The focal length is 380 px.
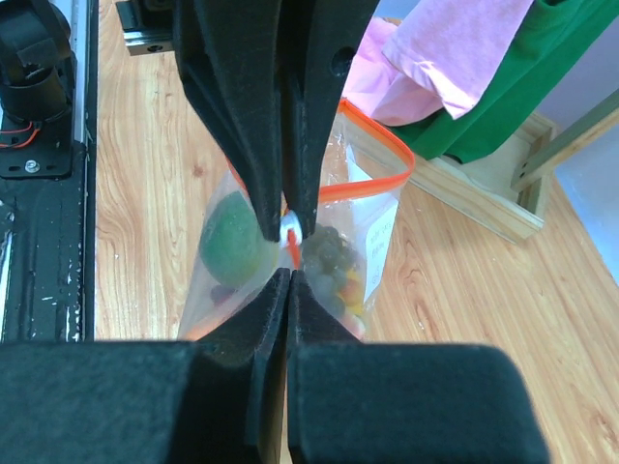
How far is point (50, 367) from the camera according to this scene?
3.2 centimetres

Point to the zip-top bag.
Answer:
(354,155)

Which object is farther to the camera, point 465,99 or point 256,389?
point 465,99

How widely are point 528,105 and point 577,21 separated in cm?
13.9

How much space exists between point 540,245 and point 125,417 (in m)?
0.638

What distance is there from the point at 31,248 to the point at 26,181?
8.1cm

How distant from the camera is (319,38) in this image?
0.336 ft

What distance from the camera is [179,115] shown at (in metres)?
0.497

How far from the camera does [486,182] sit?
578mm

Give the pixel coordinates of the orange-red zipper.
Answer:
[372, 184]

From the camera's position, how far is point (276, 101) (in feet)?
0.382

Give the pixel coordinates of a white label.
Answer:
(380, 230)

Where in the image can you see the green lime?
(230,251)

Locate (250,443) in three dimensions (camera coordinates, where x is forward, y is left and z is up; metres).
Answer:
(0.062, 0.009, -0.035)

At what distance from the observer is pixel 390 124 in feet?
1.562

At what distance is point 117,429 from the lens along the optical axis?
0.095 ft

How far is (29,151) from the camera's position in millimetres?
415

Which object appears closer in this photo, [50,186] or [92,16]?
[50,186]

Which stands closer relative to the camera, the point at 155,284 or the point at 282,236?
the point at 282,236

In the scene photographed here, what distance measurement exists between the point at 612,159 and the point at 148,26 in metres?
0.680

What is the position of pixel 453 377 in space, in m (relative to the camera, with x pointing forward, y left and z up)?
(0.032, -0.012, -0.013)
